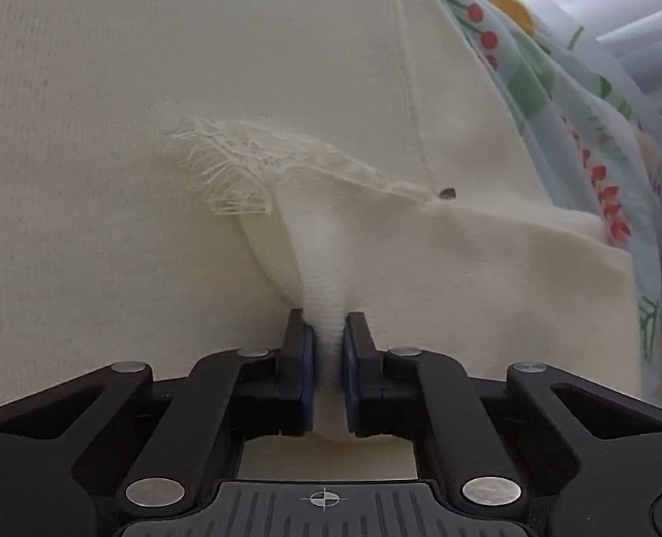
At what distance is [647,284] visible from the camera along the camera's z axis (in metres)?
0.384

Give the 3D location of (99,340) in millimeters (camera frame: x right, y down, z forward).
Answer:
(-55, 18, 128)

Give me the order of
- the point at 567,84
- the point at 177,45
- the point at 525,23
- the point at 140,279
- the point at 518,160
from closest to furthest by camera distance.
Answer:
the point at 140,279
the point at 177,45
the point at 518,160
the point at 567,84
the point at 525,23

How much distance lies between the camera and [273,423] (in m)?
0.099

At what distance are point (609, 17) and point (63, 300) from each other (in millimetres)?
550

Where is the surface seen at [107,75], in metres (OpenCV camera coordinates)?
(-0.061, -0.051, 0.141)

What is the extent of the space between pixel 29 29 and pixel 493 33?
0.268 m

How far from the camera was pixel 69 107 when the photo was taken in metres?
0.132

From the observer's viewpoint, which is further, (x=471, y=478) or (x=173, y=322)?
(x=173, y=322)

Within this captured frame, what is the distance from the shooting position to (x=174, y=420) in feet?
0.264

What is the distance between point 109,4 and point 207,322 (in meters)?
0.095

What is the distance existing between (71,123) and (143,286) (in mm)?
46

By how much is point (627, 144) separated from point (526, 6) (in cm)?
14.4

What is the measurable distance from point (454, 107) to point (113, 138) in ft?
0.562

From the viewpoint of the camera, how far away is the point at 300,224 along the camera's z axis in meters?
0.160

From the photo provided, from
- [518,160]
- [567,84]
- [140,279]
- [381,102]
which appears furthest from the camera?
[567,84]

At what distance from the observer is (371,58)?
222 millimetres

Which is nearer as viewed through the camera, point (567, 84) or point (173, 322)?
point (173, 322)

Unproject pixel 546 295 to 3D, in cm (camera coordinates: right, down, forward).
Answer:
(9.4, 1.4, 23.9)

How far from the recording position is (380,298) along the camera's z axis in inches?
7.08

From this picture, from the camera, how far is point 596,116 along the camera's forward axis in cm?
38.7

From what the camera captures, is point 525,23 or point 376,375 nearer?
point 376,375

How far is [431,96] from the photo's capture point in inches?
9.67
